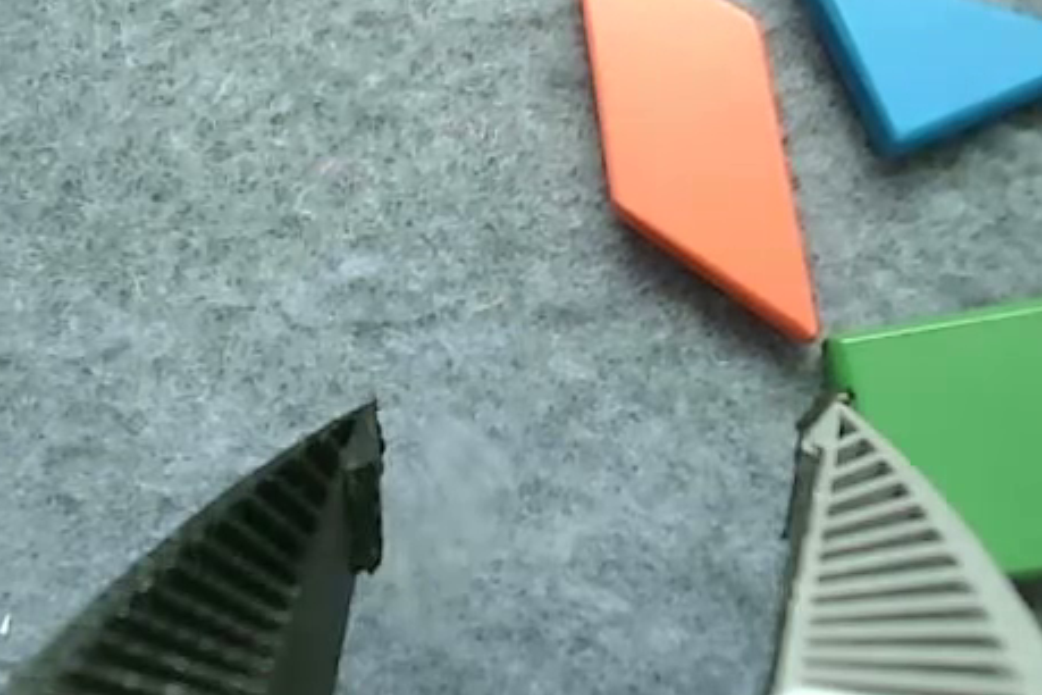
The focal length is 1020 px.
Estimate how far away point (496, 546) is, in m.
0.151
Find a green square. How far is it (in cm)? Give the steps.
Location: (1006, 423)
Opposite edges: (971, 311), (1019, 574)
Size in pixels = √((1019 − 971)² + (574 − 311)²) = 267 px
Actual size ≈ 3.4 cm
Distance from the camera = focal length × actual size ÷ size in pixels = 1020 × 3.4 ÷ 267 = 13.0 cm
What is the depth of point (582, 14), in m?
0.165
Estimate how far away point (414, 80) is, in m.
0.168
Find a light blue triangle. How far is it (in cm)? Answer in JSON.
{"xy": [938, 46], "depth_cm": 14.5}
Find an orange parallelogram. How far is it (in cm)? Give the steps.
Location: (693, 123)
Opposite edges: (603, 144), (779, 110)
Size in pixels = √((779 − 603)² + (144 − 110)²) = 179 px
Actual size ≈ 2.5 cm
Distance from the camera = focal length × actual size ÷ size in pixels = 1020 × 2.5 ÷ 179 = 14.2 cm
